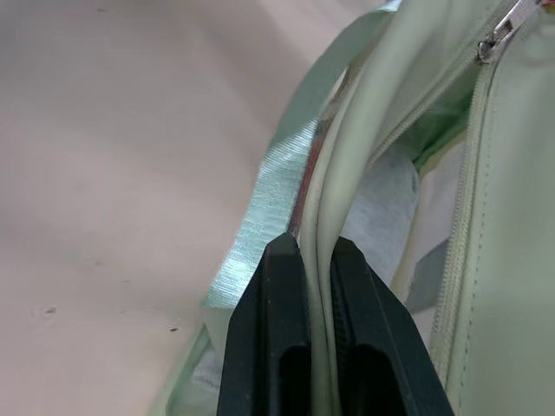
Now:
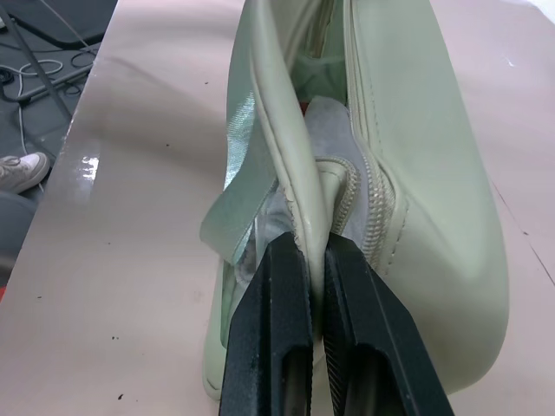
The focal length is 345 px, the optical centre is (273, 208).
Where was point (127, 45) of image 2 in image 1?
out of view
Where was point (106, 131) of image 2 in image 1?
out of view
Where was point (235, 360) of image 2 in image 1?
on the gripper
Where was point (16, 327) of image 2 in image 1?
out of view
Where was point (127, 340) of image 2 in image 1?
out of view
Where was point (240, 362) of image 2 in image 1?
on the gripper
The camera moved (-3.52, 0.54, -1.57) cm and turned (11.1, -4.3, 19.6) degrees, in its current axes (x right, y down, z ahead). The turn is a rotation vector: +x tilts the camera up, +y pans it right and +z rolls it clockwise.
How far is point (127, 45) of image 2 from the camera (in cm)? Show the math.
Match in image 1: out of view, so can't triangulate
Depth ≈ 37.3 cm
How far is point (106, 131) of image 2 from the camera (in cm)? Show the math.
Match in image 1: out of view, so can't triangulate
Depth ≈ 28.7 cm
